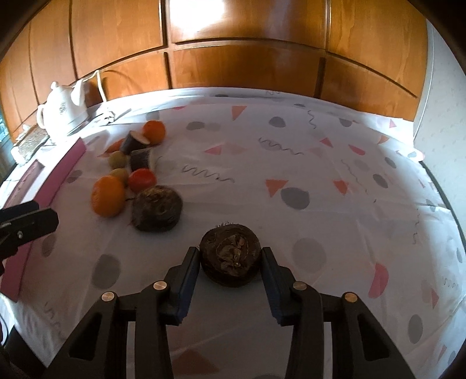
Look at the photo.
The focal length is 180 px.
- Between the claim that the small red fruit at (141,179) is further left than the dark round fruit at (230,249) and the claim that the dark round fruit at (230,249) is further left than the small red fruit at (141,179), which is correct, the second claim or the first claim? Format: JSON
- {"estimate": "the first claim"}
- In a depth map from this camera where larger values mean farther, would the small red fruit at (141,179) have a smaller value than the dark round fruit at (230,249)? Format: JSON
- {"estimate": "no"}
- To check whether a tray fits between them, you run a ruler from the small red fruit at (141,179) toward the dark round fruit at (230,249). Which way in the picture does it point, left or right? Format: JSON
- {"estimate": "right"}
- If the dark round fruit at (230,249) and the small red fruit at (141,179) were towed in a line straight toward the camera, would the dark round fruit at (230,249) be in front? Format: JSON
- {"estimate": "yes"}
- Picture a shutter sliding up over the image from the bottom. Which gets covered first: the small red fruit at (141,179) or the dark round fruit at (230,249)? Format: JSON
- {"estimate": "the dark round fruit"}
